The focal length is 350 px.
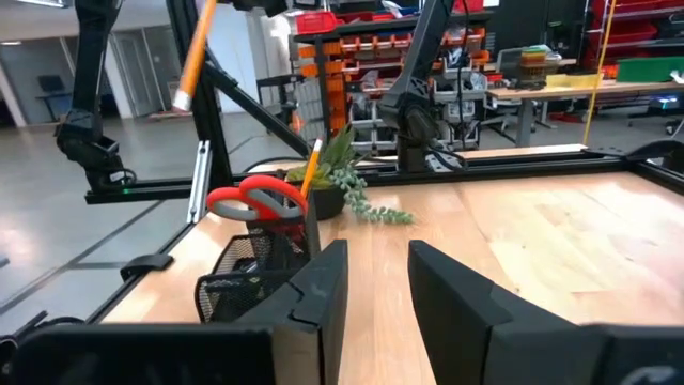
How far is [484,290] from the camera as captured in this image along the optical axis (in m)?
0.07

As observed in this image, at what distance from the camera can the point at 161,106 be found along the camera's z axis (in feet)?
16.73

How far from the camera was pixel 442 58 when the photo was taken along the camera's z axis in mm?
1949

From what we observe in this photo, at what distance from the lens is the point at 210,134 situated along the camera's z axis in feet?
1.96

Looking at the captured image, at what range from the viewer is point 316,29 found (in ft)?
7.23

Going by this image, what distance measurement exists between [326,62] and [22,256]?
2398 millimetres

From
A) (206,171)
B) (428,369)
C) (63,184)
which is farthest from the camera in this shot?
(63,184)

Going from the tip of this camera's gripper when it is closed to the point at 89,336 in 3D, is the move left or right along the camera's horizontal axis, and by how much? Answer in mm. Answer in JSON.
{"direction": "left", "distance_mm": 37}

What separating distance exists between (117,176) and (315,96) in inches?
77.99

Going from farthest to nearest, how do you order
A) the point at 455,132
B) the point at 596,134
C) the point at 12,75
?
the point at 12,75, the point at 596,134, the point at 455,132

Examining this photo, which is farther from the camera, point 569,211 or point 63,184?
point 63,184

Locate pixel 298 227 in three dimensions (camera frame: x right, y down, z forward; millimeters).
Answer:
(-40, 29, 304)

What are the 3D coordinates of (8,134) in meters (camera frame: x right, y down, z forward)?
(-4.716, -0.843, 4.797)

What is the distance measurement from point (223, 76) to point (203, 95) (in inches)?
1.91

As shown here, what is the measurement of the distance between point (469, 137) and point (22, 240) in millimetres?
3219

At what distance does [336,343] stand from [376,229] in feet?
1.31

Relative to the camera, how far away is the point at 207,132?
59.7 cm

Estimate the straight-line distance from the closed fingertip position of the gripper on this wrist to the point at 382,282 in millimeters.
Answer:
267

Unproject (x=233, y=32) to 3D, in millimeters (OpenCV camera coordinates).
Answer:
(-1503, -2200, 4669)

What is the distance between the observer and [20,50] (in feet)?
14.35

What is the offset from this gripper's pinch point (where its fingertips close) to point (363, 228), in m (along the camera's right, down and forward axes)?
(0.017, 0.029, 0.371)

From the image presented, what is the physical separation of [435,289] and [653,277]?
15.01 inches

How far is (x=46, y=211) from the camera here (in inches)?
118.73

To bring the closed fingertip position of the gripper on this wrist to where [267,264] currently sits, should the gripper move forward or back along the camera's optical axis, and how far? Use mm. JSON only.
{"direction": "forward", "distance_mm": 226}

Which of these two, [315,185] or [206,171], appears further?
[206,171]

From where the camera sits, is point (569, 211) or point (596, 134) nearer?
point (569, 211)

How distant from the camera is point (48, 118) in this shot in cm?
465.7
